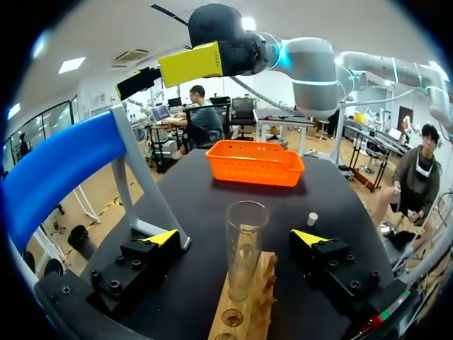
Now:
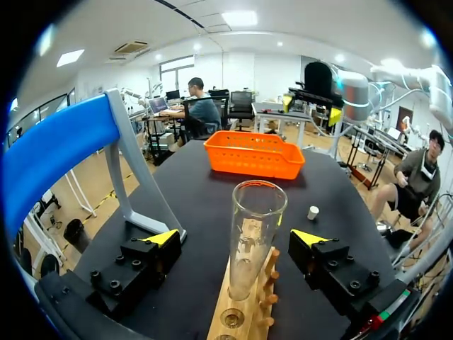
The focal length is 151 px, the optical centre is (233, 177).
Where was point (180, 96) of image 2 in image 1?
[182, 103]
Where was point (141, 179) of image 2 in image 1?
[146, 188]
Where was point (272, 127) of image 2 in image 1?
[274, 132]
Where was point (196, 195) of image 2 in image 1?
[199, 203]
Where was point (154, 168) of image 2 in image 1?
[158, 176]
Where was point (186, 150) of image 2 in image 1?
[189, 160]
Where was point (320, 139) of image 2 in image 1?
[322, 143]
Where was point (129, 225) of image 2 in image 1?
[135, 233]
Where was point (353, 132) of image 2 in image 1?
[354, 135]
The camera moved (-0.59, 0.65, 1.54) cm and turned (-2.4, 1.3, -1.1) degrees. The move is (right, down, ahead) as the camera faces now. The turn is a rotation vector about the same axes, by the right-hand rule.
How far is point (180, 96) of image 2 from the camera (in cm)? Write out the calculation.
Same point in image 1: (182, 103)
Lens distortion: too large to triangulate
Depth by eye ~ 493.1 cm
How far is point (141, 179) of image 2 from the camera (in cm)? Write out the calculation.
Same point in image 1: (146, 188)
Lens distortion: too large to triangulate
Depth by eye ~ 18.6 cm
